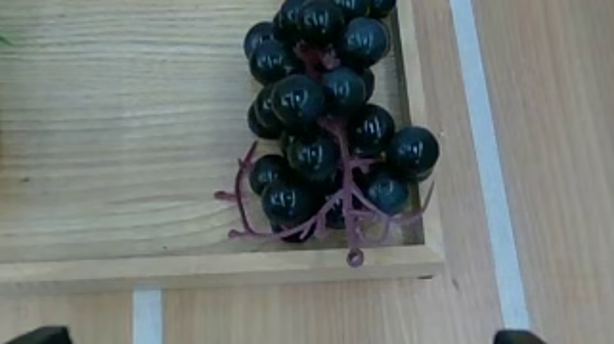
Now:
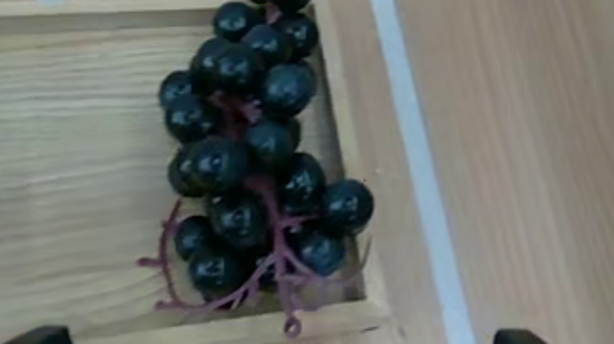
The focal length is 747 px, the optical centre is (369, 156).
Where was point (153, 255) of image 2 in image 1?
[229, 189]
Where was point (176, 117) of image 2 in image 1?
[260, 61]
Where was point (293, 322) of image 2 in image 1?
[356, 253]
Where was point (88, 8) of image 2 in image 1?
out of view
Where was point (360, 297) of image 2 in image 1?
[419, 242]
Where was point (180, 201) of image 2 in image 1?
[257, 143]
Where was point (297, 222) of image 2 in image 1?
[365, 164]
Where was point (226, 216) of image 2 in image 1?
[302, 152]
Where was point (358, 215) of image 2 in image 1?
[422, 160]
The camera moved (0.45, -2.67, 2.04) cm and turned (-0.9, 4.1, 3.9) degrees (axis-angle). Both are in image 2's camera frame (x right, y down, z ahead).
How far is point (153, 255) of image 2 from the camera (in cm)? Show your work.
Same point in image 1: (229, 189)
Lens distortion: small
Corrected for the turn = (229, 189) rotated by (0.9, -4.1, -3.9) degrees = (175, 189)
Parallax in y = 189 - 255 = -66 px
Pixels from centre = 189 - 156 = 33 px
Depth = (focal length × move down - pixels from centre × move ahead) / parallax = (747 × (-2.67) - 33 × 2.04) / (-66) = (-1994.49 - 67.32) / (-66) = -2061.81 / (-66) = 31.2 cm
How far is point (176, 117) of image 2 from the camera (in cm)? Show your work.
Same point in image 1: (260, 61)
Lens distortion: small
Corrected for the turn = (260, 61) rotated by (0.9, -4.1, -3.9) degrees = (198, 57)
Parallax in y = 57 - 117 = -60 px
Pixels from centre = 57 - 156 = -99 px
Depth = (focal length × move down - pixels from centre × move ahead) / parallax = (747 × (-2.67) - (-99) × 2.04) / (-60) = (-1994.49 - (-201.96)) / (-60) = -1792.53 / (-60) = 29.9 cm
